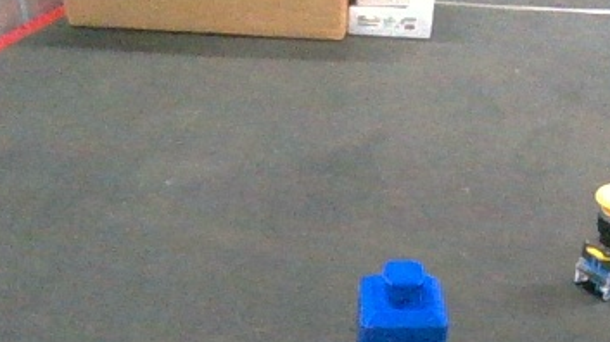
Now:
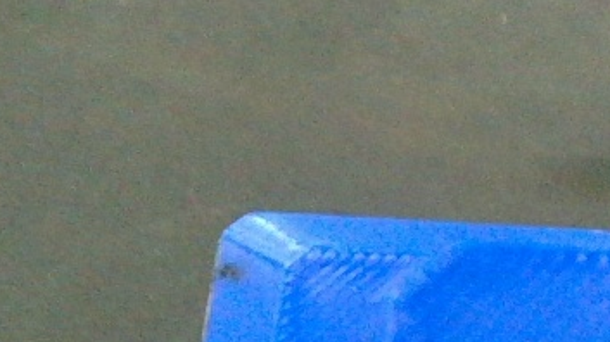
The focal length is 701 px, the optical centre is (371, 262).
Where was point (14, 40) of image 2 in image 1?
[86, 213]
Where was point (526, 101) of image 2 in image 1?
[488, 247]
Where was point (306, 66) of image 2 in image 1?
[317, 227]
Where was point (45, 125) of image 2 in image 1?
[118, 272]
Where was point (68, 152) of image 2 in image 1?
[138, 291]
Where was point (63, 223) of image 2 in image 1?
[140, 340]
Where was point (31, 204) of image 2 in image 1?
[115, 327]
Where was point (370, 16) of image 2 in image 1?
[363, 190]
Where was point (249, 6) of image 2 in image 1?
[268, 185]
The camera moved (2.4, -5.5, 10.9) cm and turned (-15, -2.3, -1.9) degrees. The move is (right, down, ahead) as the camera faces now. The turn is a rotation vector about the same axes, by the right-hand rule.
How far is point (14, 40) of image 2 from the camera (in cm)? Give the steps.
In image 1: (86, 213)
Lens distortion: small
Without the rotation = (86, 213) rotated by (15, 2.3, 1.9) degrees = (108, 13)
Parallax in x = 108 - 14 = 94 px
Pixels from centre = 108 - 371 = -263 px
Depth = (focal length * move right - pixels from centre * move ahead) / parallax = (701 * 2.4 - (-263) * 10.9) / 94 = (1682.4 - (-2866.7)) / 94 = 4549.1 / 94 = 48.4 cm
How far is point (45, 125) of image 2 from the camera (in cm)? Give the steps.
In image 1: (118, 272)
Lens distortion: small
Without the rotation = (118, 272) rotated by (15, 2.3, 1.9) degrees = (145, 78)
Parallax in x = 145 - 45 = 100 px
Pixels from centre = 145 - 371 = -226 px
Depth = (focal length * move right - pixels from centre * move ahead) / parallax = (701 * 2.4 - (-226) * 10.9) / 100 = (1682.4 - (-2463.4)) / 100 = 4145.8 / 100 = 41.5 cm
